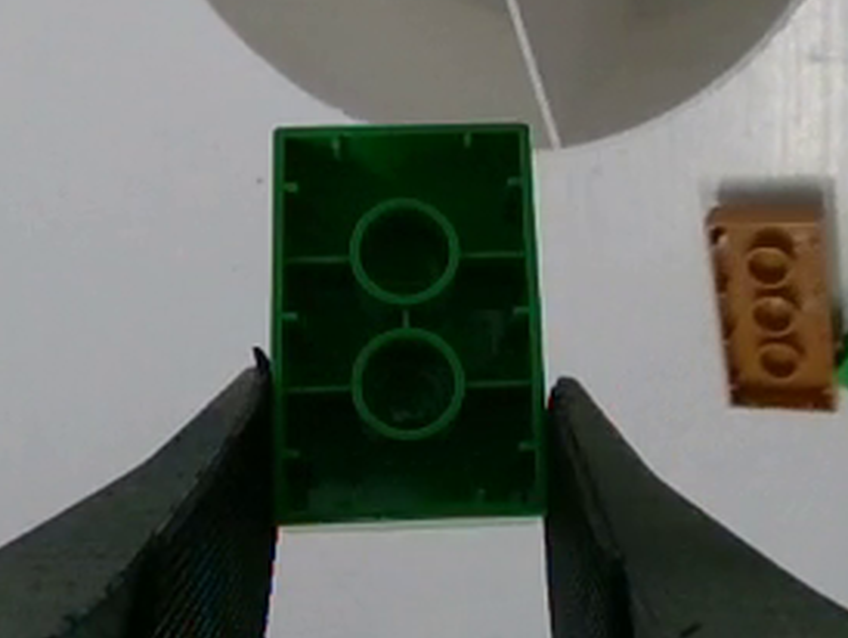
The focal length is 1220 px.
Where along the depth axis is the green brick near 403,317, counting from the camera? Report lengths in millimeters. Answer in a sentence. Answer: From where the picture was taken, the green brick near 403,317 is about 145 millimeters away.
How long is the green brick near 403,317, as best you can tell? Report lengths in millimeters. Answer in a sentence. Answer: Based on the photo, the length of the green brick near 403,317 is estimated at 48 millimeters.
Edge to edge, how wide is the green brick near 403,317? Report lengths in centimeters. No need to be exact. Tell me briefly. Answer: In reality, the green brick near 403,317 is 3 centimeters wide.
